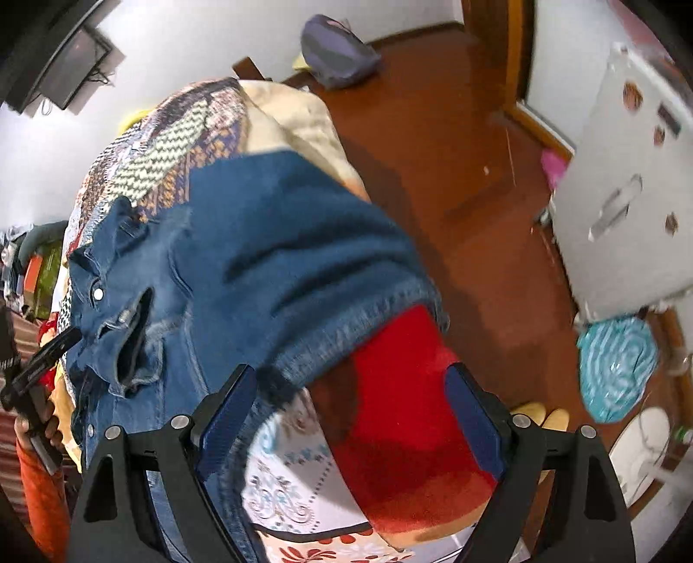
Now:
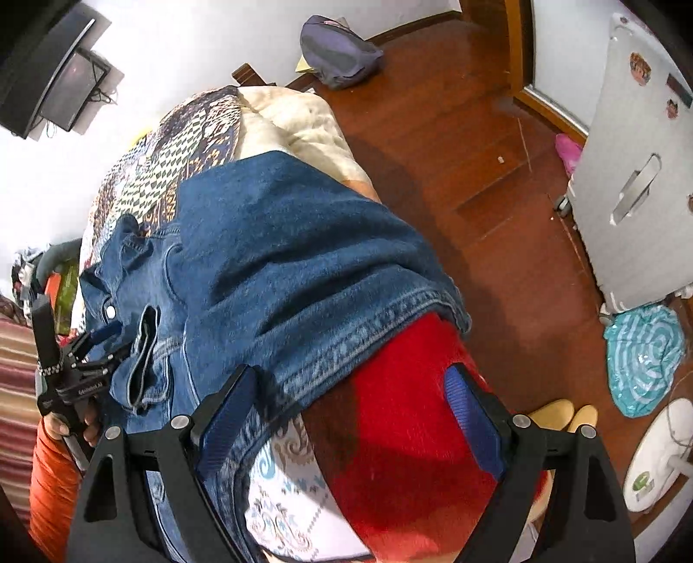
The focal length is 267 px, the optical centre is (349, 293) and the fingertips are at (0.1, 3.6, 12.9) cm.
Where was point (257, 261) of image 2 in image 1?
[270, 249]
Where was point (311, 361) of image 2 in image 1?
[318, 340]
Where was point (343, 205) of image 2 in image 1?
[346, 204]
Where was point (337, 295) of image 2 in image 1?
[340, 283]
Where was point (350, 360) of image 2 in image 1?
[352, 340]
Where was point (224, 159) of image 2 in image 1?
[229, 151]
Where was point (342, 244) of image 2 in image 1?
[346, 239]
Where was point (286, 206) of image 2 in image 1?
[298, 201]
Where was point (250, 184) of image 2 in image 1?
[264, 178]
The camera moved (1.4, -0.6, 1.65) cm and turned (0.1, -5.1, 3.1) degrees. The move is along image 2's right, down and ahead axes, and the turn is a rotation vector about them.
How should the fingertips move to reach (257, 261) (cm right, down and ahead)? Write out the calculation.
Same point in image 1: (270, 249)
Lens distortion: small
With the camera's turn undone = (270, 249) rotated by (-0.1, 5.1, -3.1) degrees = (293, 254)
Parallax in x = 293 − 257 = 36 px
Pixels from centre = 293 − 349 = -56 px
Depth = (focal length × move right − pixels from centre × move ahead) / parallax = (267 × 1.4 − (-56) × 1.65) / 36 = (373.8 − (-92.4)) / 36 = 466.2 / 36 = 12.9 cm
Right of the camera ≈ -4.7 cm
Down from the camera ≈ -1.6 cm
From the fingertips = (right, down, depth) − fingertips = (-4.7, -1.6, 12.9) − (0.1, 3.6, 12.9) = (-4.8, -5.2, 0.0) cm
Is that point where the fingertips would close? no
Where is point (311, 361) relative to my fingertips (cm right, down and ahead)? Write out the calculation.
Same point in image 1: (318, 340)
Lens distortion: small
With the camera's turn undone = (318, 340) rotated by (-0.1, 5.1, -3.1) degrees = (344, 341)
Parallax in x = 344 − 311 = 33 px
Pixels from centre = 344 − 349 = -5 px
Depth = (focal length × move right − pixels from centre × move ahead) / parallax = (267 × 1.4 − (-5) × 1.65) / 33 = (373.8 − (-8.25)) / 33 = 382.05 / 33 = 11.6 cm
Right of the camera ≈ -1.7 cm
Down from the camera ≈ 3.1 cm
From the fingertips = (right, down, depth) − fingertips = (-1.7, 3.1, 11.6) − (0.1, 3.6, 12.9) = (-1.8, -0.5, -1.3) cm
Is that point where the fingertips would close? yes
